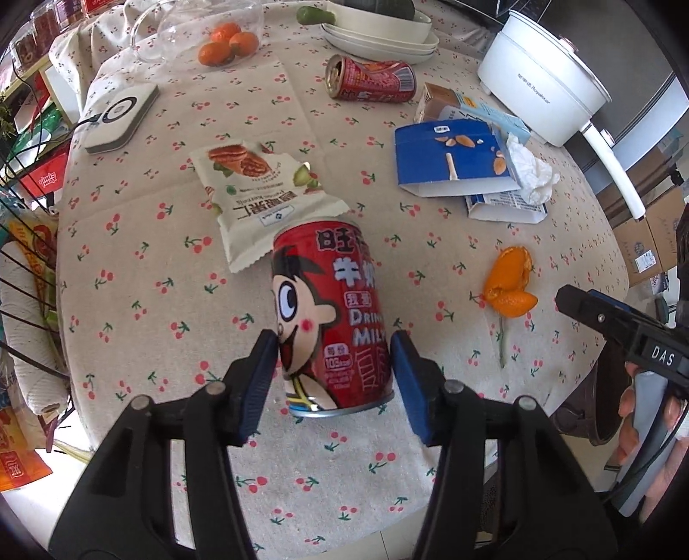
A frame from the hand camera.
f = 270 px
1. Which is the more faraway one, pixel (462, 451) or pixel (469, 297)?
Between pixel (462, 451) and pixel (469, 297), the object deeper in the scene is pixel (469, 297).
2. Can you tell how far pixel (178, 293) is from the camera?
Measured from the camera, pixel (178, 293) is 14.0cm away.
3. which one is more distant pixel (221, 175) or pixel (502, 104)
Measured from the camera, the farther of pixel (221, 175) and pixel (502, 104) is pixel (502, 104).
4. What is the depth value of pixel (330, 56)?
Pixel (330, 56) has a depth from the camera of 25.6cm.
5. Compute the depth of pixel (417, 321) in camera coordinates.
In this image, the depth of pixel (417, 321) is roughly 16.3cm.
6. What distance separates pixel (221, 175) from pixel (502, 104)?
A string stretched from pixel (221, 175) to pixel (502, 104) would measure 46.1cm.
